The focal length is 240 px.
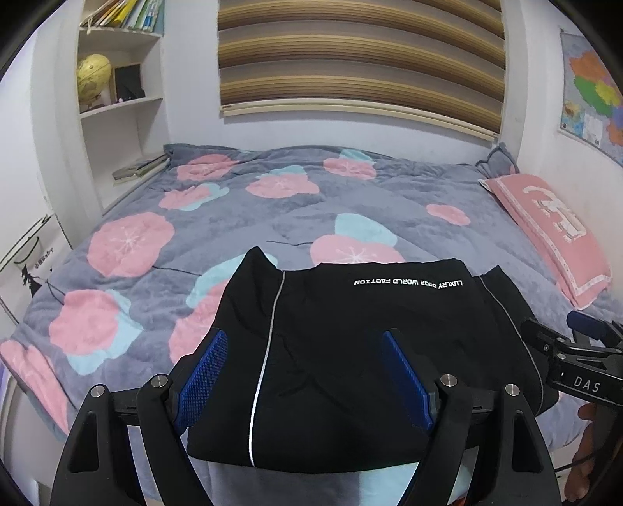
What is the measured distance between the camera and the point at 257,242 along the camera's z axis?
49.5 centimetres

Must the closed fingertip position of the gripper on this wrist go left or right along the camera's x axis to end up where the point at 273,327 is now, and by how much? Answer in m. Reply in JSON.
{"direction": "left", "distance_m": 0.039}

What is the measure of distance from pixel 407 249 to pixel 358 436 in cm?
41.8

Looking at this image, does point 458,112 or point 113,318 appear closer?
point 113,318

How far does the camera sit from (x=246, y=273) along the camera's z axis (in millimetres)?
315

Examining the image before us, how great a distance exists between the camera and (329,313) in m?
0.276

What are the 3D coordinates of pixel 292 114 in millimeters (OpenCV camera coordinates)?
(-57, -610, 828)

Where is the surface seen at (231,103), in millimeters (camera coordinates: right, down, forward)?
(-300, -651, 768)

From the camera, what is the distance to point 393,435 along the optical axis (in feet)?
0.539

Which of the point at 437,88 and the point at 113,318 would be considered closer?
the point at 113,318

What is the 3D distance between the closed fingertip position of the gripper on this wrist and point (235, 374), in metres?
0.127

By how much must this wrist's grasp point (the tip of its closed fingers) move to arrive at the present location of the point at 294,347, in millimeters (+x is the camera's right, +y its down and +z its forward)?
(-13, 54, 122)

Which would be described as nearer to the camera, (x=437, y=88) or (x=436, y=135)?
(x=437, y=88)

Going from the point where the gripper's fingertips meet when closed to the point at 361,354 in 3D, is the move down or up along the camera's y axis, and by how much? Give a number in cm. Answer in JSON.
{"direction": "down", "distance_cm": 5.7}

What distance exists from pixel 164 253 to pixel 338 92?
0.822 m

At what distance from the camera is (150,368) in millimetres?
261

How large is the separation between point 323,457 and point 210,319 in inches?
9.88

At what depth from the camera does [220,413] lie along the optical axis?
17.9 cm

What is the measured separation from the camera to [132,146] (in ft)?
2.673

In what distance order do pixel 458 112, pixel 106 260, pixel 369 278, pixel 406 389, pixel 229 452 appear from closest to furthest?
pixel 406 389, pixel 229 452, pixel 369 278, pixel 106 260, pixel 458 112

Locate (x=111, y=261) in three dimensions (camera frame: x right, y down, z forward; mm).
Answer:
(-463, -10, 432)

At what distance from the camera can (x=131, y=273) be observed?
1.363 ft

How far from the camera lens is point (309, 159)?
2.806 ft

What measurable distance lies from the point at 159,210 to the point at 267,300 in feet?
1.749

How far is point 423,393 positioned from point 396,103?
3.348 feet

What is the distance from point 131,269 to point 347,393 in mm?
488

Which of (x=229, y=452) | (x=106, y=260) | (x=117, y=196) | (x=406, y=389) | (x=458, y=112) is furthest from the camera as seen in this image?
(x=458, y=112)
